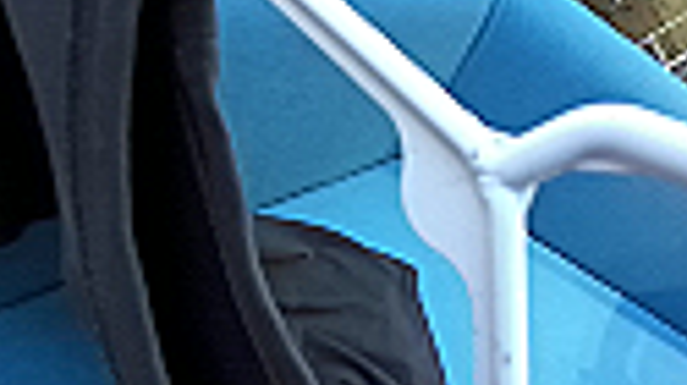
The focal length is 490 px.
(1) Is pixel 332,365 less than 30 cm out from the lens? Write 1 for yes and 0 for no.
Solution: 0
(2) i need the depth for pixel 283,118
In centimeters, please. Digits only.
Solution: 55.7
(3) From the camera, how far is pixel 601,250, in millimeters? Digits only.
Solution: 868
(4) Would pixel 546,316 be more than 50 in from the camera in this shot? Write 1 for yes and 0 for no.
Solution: 0
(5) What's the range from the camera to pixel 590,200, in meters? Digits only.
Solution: 0.823
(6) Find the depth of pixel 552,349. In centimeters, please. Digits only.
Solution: 72.2
